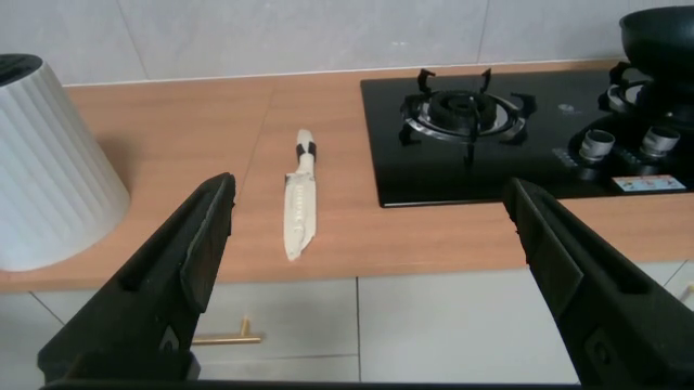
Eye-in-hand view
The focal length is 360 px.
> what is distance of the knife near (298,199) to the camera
18.3 in
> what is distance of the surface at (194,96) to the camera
28.6 in
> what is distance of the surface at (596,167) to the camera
20.3 in
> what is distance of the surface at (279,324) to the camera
20.8 in
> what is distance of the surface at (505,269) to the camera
18.2 in
